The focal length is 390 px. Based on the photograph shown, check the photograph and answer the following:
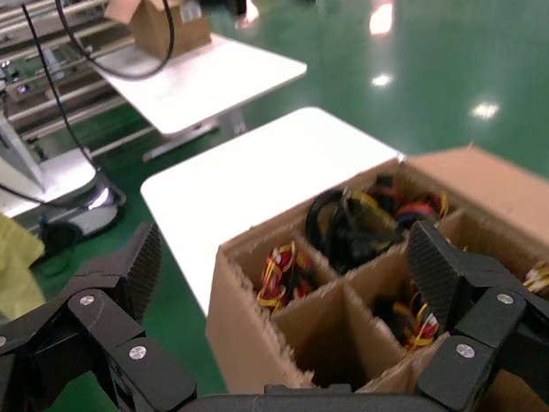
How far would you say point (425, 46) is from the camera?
111.59 inches

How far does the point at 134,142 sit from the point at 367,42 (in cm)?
194.8

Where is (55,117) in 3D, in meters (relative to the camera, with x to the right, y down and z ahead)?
(-1.257, -0.511, 2.168)

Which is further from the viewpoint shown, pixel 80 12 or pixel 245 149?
pixel 80 12

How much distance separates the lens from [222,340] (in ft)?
1.438

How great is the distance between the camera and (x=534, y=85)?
2.194 metres

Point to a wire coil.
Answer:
(415, 319)

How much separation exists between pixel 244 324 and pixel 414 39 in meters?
3.108

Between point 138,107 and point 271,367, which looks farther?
point 138,107

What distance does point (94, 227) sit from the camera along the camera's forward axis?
1913 mm

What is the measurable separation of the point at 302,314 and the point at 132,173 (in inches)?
84.63

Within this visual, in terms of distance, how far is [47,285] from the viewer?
1755 mm

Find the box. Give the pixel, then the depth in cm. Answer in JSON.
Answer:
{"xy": [242, 334], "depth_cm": 38.5}

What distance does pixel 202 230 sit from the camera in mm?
878

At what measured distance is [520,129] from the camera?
1937 mm

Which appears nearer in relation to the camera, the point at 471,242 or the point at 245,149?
the point at 471,242

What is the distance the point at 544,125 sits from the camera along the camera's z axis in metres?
1.926

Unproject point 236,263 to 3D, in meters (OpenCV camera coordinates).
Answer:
(-0.042, 0.062, 0.417)

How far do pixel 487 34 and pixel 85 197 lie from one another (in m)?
2.827
